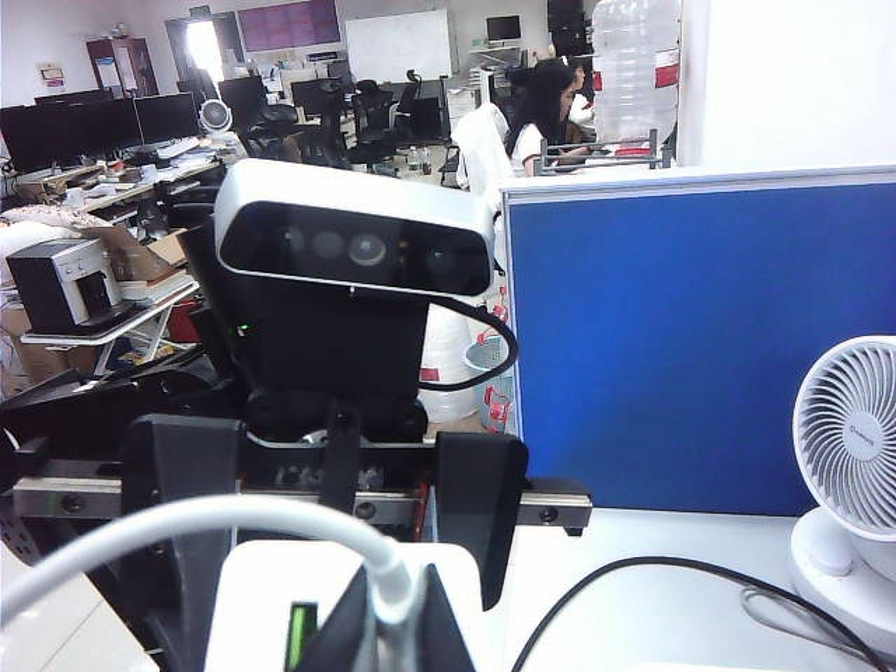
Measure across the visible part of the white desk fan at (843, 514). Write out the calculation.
Actual size ≈ 26.3 cm
Edges: (843, 343), (843, 622)
Size in the image = 622 − 343 = 279 px
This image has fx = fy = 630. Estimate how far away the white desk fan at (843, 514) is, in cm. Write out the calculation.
Distance from the camera = focal length × actual size / size in the image = 630 × 26.3 / 279 = 59.4 cm
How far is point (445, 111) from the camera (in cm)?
540.6
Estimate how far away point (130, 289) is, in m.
2.55
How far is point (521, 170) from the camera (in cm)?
250.8
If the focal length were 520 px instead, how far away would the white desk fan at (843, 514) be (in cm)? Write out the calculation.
Distance from the camera = focal length × actual size / size in the image = 520 × 26.3 / 279 = 49.0 cm
